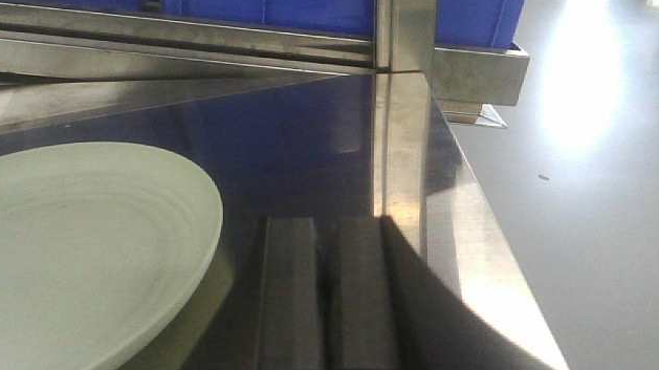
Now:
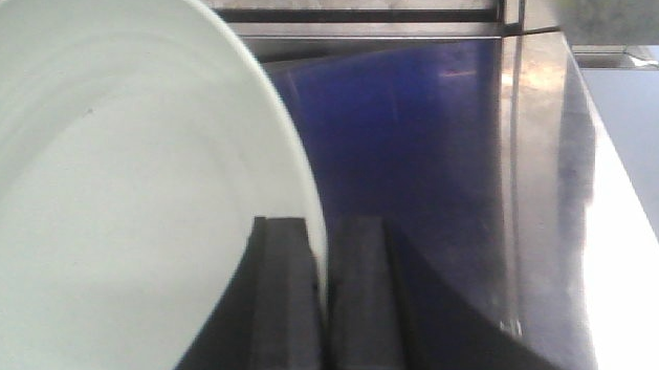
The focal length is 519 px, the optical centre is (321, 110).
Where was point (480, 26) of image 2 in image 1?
[359, 69]
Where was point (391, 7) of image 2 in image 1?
[285, 49]
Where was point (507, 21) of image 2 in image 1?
[380, 64]
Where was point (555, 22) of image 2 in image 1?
[417, 66]
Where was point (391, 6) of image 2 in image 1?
[285, 47]
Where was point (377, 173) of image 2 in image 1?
[254, 148]
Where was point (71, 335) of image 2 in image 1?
out of view
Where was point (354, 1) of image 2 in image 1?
[254, 41]
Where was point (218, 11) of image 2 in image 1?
[127, 37]
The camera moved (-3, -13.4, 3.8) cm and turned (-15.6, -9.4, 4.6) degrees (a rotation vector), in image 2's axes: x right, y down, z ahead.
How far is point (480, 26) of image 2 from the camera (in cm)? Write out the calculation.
In image 1: (359, 69)
Lens distortion: small
Corrected for the turn = (359, 69) rotated by (15.6, 9.4, -4.6) degrees = (442, -90)
Parallax in y = -90 - 26 = -116 px
Pixels from centre = -90 - 110 = -200 px
Depth = (focal length · move down - pixels from centre · move ahead) / parallax = (519 · (-13.4) - (-200) · 3.8) / (-116) = (-6954.6 - (-760)) / (-116) = -6194.6 / (-116) = 53.4 cm
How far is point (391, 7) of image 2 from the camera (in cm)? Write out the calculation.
In image 1: (285, 49)
Lens distortion: small
Corrected for the turn = (285, 49) rotated by (15.6, 9.4, -4.6) degrees = (360, -103)
Parallax in y = -103 - 7 = -110 px
Pixels from centre = -103 - 110 = -213 px
Depth = (focal length · move down - pixels from centre · move ahead) / parallax = (519 · (-13.4) - (-213) · 3.8) / (-110) = (-6954.6 - (-809.4)) / (-110) = -6145.2 / (-110) = 55.9 cm
